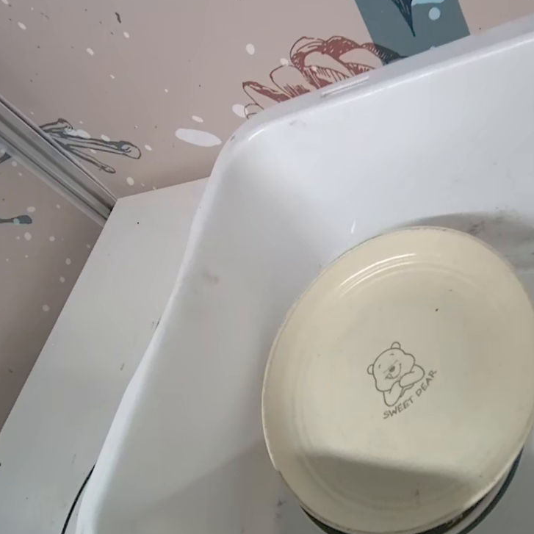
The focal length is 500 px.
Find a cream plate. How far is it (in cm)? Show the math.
Location: (403, 374)
Edge pixels: (278, 469), (527, 296)
Apparent size = √((527 - 278)² + (469 - 296)²) = 303 px
Physical size ≈ 19.1 cm
Distance = focal length · physical size / apparent size = 500 · 19.1 / 303 = 31.5 cm
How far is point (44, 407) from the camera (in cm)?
62.5
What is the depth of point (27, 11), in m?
0.556
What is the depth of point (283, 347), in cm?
38.3
